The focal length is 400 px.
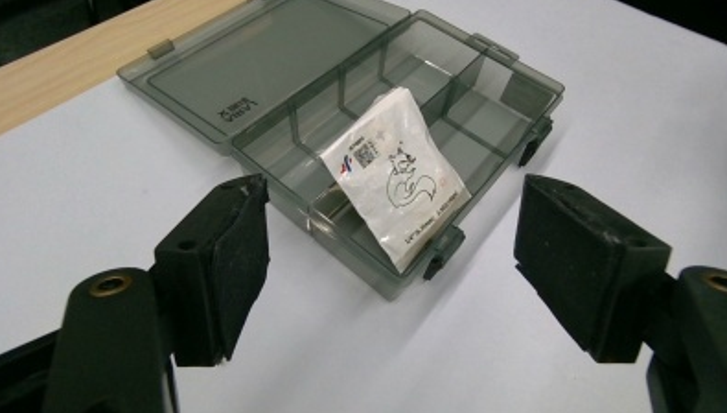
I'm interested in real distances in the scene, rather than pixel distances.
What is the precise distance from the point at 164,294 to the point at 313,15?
338mm

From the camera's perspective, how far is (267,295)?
227 mm

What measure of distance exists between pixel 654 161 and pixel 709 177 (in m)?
0.04

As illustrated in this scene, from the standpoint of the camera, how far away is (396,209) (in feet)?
0.77

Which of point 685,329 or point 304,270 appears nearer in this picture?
point 685,329

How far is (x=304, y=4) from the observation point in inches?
14.26

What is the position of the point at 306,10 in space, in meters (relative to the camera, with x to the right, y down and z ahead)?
(-0.051, -0.177, 0.358)

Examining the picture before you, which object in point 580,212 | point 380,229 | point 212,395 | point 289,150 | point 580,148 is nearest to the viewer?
point 580,212

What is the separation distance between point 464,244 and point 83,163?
257 mm

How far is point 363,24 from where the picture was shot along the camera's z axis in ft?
1.14

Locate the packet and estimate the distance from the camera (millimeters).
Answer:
(396, 170), 237 millimeters

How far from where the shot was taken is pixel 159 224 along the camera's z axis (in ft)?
0.81

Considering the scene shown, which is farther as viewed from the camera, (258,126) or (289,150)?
(289,150)

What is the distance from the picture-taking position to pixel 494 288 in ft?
0.78

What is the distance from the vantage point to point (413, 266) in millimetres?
198

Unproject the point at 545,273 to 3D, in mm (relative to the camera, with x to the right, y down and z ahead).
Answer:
(43, 16, 93)

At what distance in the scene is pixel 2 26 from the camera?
4.145 ft

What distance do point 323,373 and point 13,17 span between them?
1.70 m
